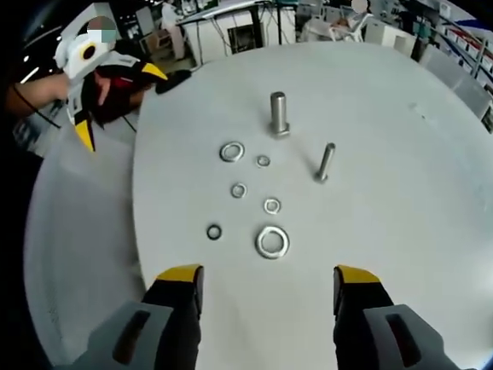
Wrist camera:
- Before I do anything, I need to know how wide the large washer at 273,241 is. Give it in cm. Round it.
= 3
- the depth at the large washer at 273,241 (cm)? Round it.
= 18
